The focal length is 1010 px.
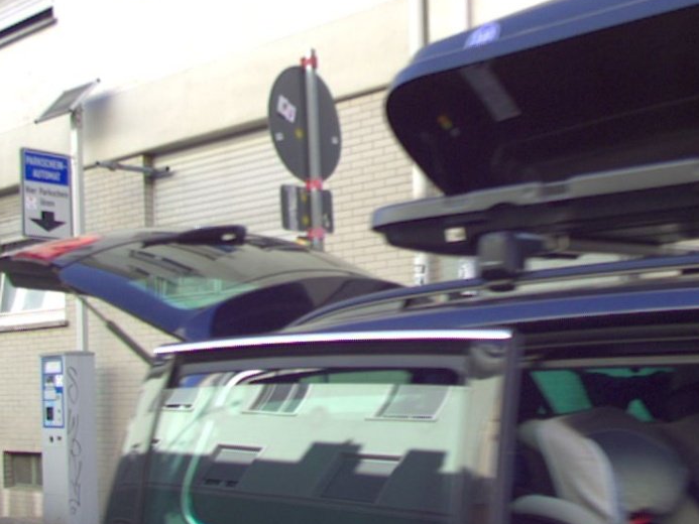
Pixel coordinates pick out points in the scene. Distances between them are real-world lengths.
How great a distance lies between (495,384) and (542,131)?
51.5 inches

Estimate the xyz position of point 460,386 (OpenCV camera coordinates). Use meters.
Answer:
(0.20, 0.22, 1.76)

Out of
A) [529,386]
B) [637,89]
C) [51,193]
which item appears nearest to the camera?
[529,386]

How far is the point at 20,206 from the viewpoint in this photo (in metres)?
10.3

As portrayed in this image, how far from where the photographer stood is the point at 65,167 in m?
9.03

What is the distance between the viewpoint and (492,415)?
1.72 metres

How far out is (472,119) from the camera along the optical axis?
2.91 meters

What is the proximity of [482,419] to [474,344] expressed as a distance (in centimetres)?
15

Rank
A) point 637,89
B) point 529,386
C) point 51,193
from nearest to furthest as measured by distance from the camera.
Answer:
point 529,386
point 637,89
point 51,193

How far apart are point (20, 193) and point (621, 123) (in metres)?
8.67

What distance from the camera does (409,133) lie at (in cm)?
274

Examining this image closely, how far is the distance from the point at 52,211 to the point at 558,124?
680cm

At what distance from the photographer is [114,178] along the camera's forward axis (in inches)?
358

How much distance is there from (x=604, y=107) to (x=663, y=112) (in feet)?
0.53

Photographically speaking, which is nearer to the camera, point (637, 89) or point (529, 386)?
point (529, 386)

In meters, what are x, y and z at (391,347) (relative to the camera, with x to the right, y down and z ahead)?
(0.09, 0.17, 1.98)

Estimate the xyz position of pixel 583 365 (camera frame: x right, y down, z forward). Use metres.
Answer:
(0.43, 0.18, 1.82)

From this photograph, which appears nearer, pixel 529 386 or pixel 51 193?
pixel 529 386

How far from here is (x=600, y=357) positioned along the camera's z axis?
1.77m

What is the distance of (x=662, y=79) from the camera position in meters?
2.63

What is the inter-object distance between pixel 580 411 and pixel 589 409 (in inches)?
0.8

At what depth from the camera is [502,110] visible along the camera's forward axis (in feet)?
9.49
